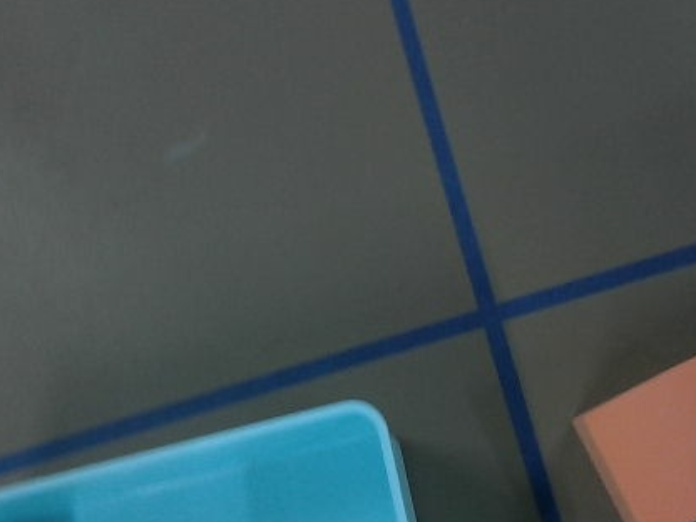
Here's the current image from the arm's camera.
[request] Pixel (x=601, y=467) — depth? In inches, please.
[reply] approx. 13.8 inches
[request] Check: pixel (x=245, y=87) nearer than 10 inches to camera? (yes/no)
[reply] no
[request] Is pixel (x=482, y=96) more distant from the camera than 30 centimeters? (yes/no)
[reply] yes
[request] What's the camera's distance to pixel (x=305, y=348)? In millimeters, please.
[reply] approx. 414 millimeters
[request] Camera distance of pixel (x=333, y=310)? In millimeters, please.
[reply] approx. 415 millimeters
